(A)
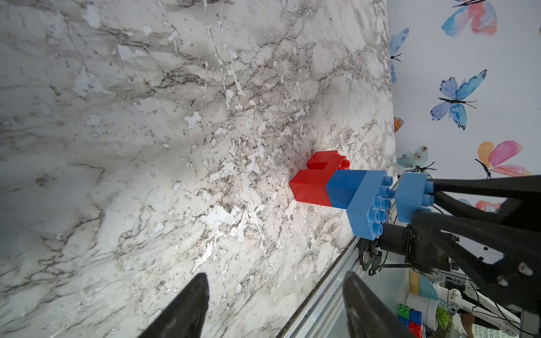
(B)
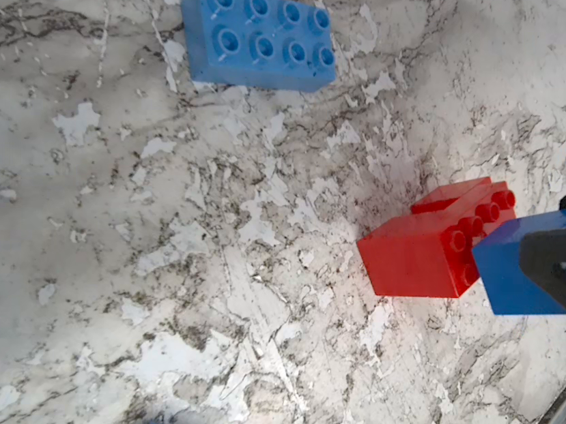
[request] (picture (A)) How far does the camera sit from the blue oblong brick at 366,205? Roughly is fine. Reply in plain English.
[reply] It's 0.17 meters away.
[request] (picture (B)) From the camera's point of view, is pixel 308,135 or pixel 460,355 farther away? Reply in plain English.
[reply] Pixel 460,355, it's more distant.
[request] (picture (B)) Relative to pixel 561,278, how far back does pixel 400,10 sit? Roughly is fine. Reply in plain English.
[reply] Around 0.14 meters deeper.
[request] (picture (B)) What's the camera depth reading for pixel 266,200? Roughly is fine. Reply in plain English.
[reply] It's roughly 0.22 meters from the lens.
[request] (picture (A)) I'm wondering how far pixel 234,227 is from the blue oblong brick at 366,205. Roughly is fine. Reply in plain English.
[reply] Roughly 0.13 meters in a straight line.
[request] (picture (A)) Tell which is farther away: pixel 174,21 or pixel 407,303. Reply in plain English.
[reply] Probably pixel 407,303.
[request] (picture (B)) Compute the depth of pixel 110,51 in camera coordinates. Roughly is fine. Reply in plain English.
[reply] The camera is 0.19 meters from pixel 110,51.
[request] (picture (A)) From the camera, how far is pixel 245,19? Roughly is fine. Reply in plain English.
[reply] It's 0.21 meters away.
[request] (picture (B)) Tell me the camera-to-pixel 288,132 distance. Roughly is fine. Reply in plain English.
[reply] That's 0.23 meters.
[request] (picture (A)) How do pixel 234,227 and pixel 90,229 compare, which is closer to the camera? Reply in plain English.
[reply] The closer one is pixel 90,229.
